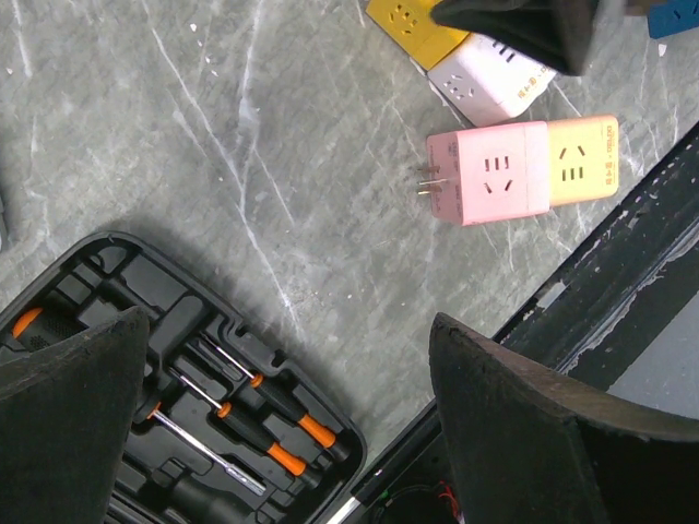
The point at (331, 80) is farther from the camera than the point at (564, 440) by 24.9 cm.
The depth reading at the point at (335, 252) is 34.5 cm.
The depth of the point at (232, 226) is 31.8 cm.
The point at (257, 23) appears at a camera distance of 30.1 cm.
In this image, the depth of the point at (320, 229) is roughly 33.9 cm.
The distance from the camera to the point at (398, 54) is 33.4 cm.
